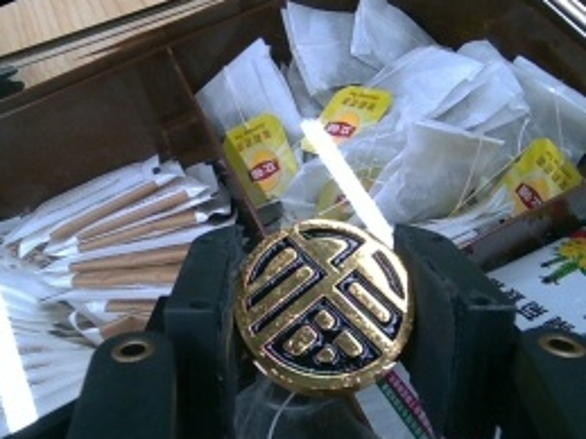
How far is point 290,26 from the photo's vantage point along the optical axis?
0.654ft

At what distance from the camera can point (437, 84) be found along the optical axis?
17.5cm

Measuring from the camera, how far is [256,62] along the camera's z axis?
0.645 feet

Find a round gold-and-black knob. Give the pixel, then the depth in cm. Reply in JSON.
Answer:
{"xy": [322, 349], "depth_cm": 8.3}

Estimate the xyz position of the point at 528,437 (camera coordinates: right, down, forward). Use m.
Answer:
(0.032, 0.030, 0.067)

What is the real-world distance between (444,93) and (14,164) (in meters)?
0.166

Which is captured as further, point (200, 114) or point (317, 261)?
point (200, 114)

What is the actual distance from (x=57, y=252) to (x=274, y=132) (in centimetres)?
9.0

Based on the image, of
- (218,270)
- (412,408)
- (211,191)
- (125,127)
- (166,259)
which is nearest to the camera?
(218,270)

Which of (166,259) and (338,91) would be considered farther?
(338,91)

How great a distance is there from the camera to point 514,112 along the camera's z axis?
171 mm

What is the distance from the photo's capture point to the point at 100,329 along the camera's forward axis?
0.142 meters

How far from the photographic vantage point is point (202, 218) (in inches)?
6.87

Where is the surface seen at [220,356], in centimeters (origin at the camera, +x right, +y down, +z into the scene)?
(-1.1, 2.0, 7.3)

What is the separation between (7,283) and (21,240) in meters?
0.022

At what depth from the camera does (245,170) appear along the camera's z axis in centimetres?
18.9

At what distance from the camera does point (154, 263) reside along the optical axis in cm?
16.0

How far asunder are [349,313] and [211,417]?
0.029 metres
